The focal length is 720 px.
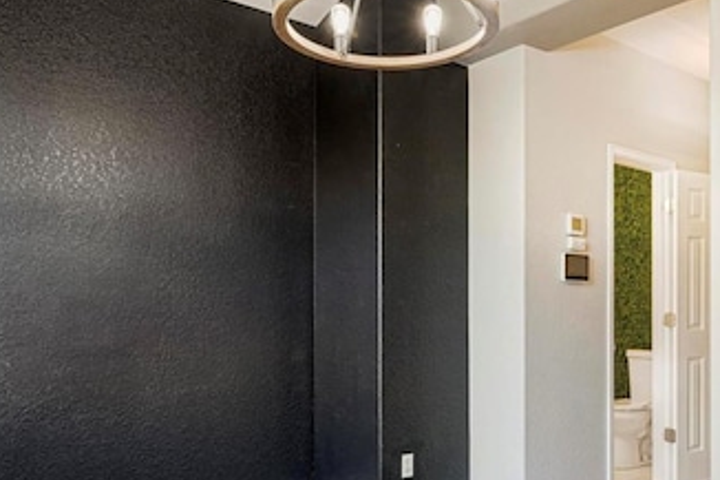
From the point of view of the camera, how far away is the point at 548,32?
360 centimetres

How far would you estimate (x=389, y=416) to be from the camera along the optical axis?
365cm

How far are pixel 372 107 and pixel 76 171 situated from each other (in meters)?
1.44

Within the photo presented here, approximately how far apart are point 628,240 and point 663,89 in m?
1.82

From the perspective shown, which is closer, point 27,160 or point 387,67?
point 387,67

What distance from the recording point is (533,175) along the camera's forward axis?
12.5 ft

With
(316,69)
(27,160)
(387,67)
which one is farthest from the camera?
(316,69)

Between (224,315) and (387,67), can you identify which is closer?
(387,67)

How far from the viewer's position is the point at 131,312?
3567 millimetres

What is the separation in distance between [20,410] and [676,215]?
3.85 m

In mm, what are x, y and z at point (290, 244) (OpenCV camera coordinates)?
(-375, 33, 4101)

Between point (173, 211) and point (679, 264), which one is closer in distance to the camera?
point (173, 211)

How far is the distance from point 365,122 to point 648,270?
355 centimetres

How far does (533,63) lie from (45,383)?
2.84m

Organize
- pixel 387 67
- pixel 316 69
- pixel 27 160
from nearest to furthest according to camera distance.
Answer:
pixel 387 67, pixel 27 160, pixel 316 69

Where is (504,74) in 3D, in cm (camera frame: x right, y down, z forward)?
(79, -89, 393)

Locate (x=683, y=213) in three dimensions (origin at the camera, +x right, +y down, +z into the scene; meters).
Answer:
(2.11, -0.17, 4.57)

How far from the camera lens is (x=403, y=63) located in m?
2.59

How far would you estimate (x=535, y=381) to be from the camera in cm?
372

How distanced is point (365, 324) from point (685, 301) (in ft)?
7.26

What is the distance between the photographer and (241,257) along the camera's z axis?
392 cm

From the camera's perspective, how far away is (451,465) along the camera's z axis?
3902mm

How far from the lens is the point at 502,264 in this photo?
385 centimetres
